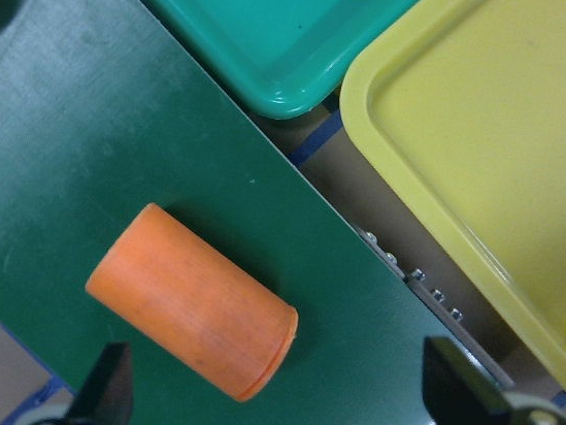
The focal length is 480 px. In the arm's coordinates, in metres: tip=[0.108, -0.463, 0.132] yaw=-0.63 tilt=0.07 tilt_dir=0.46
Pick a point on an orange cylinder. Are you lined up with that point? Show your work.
Orange cylinder: pixel (161, 278)
Where the gripper would land: (265, 318)
Gap right in the image ≈ -0.041 m
Gap up in the image ≈ 0.019 m
Image right, in the arm's axes = (cos(yaw), sin(yaw)) = (cos(-0.63), sin(-0.63)) = (0.808, -0.589)
Image up, in the arm's axes = (-sin(yaw), cos(yaw)) = (0.589, 0.808)
Move = gap right * image right + gap up * image up = -0.041 * (0.808, -0.589) + 0.019 * (0.589, 0.808) = (-0.022, 0.040) m
Target = tip + move = (0.108, -0.463) + (-0.022, 0.040) = (0.086, -0.423) m
Length of the move = sqrt((-0.022)^2 + 0.040^2) = 0.046 m
Lined up (within 0.02 m)? 0.046 >= 0.02, so no
